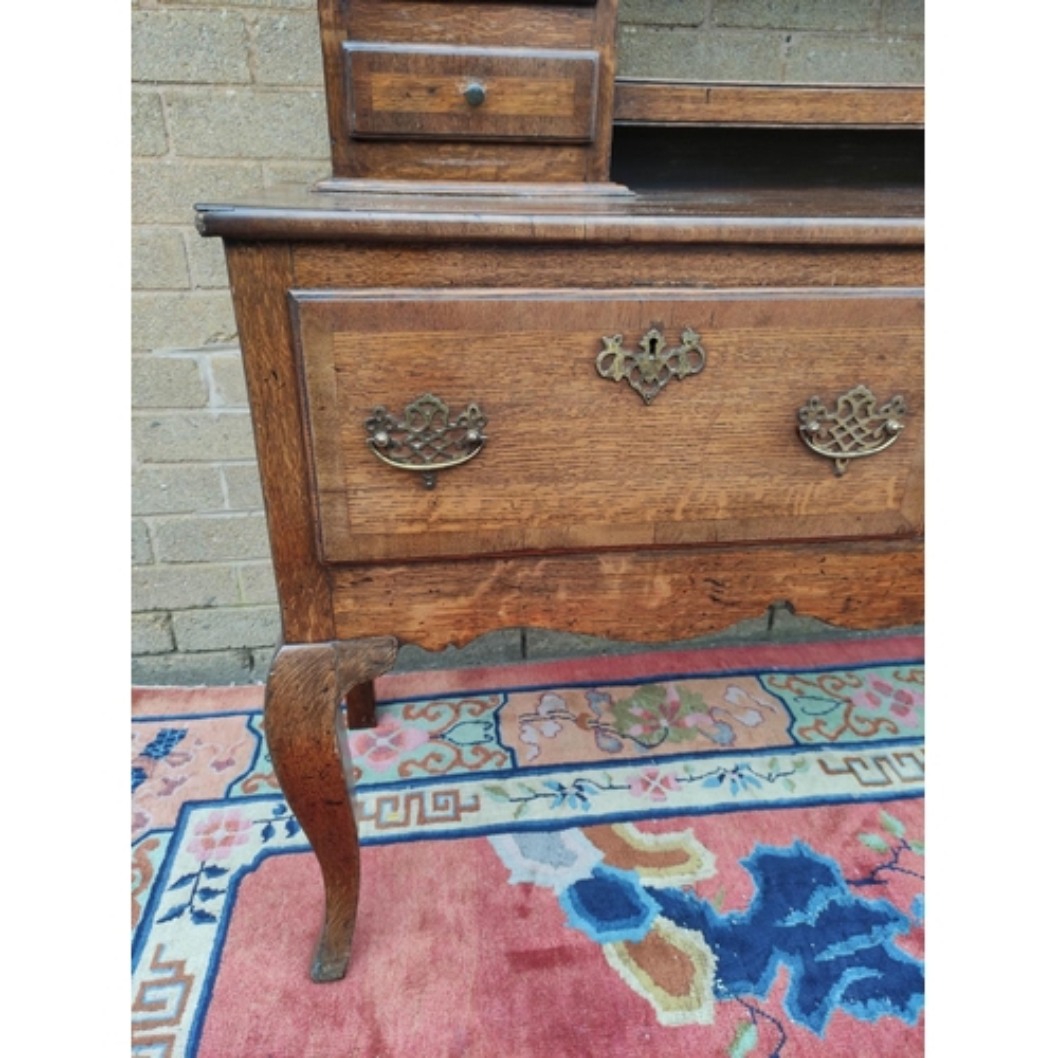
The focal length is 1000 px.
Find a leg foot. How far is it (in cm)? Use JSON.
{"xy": [324, 767], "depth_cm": 108.9}
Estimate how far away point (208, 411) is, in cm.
160.7
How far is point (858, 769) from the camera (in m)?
1.54
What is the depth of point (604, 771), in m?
1.54
